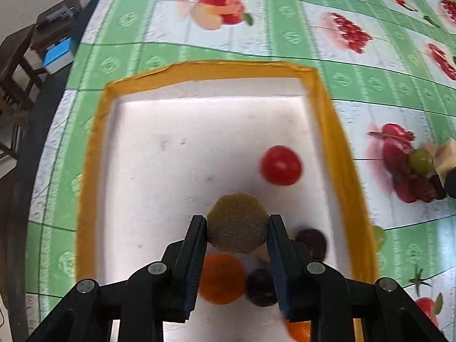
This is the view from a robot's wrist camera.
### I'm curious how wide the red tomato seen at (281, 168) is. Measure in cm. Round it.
My estimate is 3 centimetres.

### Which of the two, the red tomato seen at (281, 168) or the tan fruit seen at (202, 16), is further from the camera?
It's the tan fruit.

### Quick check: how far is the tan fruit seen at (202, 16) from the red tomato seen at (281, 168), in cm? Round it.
About 20 centimetres.

